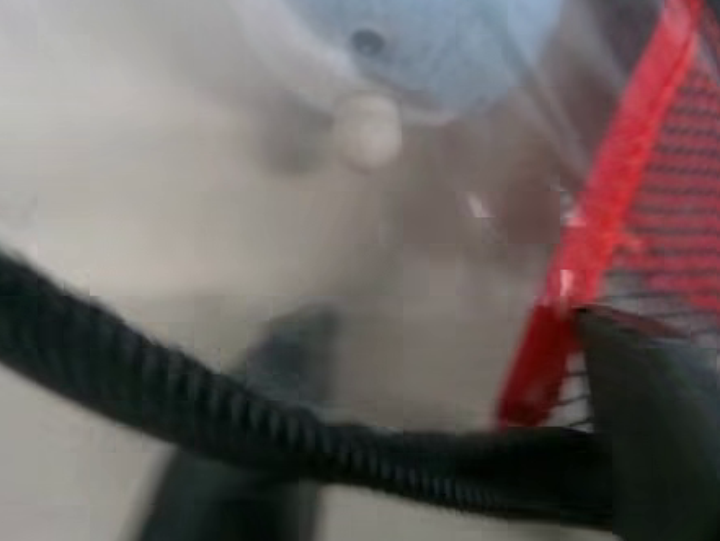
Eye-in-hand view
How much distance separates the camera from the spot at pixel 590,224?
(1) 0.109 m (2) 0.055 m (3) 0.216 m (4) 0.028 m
(1)
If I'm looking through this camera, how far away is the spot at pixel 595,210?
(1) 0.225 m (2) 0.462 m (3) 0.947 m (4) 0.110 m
(4)
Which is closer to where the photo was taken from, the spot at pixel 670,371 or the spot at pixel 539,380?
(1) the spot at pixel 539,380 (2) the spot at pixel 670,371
(2)
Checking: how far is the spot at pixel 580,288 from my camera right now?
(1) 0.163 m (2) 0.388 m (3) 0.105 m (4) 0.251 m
(3)
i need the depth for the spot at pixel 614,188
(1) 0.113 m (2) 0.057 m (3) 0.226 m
(1)
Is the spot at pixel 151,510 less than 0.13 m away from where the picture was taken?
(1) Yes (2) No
(1)
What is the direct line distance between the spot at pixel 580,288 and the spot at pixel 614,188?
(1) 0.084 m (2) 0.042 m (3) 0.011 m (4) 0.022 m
(4)
